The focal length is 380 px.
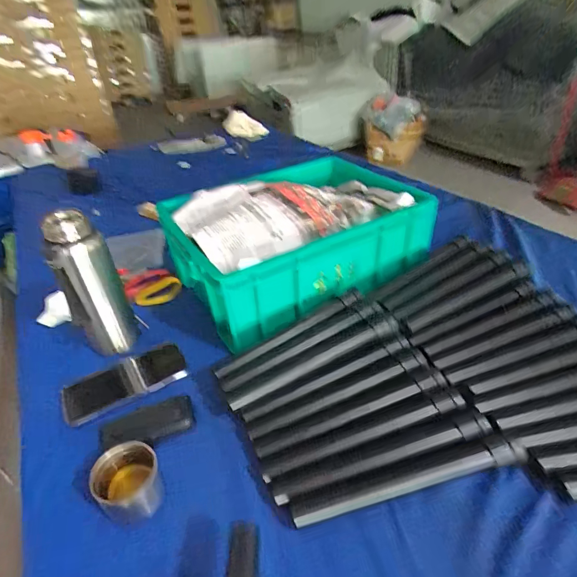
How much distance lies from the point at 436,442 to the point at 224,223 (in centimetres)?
40.3

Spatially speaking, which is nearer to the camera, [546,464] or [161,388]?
[546,464]

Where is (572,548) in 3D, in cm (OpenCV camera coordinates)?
(25.3, 23.2, 33.8)

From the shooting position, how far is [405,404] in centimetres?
45.6

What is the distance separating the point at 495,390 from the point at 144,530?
0.424m

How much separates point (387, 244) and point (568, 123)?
7.936ft

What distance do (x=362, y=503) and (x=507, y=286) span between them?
0.406 m

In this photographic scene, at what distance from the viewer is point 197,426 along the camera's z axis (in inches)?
18.30

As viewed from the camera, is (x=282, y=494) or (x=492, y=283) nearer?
(x=282, y=494)

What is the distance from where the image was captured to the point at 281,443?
1.419 feet

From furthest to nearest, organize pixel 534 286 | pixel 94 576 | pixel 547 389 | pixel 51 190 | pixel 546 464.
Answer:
1. pixel 51 190
2. pixel 534 286
3. pixel 547 389
4. pixel 546 464
5. pixel 94 576

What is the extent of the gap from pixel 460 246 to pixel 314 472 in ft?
1.520

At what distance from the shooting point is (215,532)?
382 mm

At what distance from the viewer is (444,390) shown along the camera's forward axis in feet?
1.535

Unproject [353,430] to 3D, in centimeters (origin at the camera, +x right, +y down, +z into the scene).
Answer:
(7.4, 16.3, 43.4)

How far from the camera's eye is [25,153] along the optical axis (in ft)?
4.775

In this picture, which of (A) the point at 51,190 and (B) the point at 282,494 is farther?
(A) the point at 51,190

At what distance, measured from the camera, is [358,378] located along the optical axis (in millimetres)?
493

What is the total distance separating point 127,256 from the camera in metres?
0.813

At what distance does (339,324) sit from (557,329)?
0.307m

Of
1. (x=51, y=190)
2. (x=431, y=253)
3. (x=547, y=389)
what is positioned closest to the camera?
(x=547, y=389)

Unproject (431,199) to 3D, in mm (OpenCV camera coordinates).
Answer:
(234, -146, 622)

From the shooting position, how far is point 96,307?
0.558m
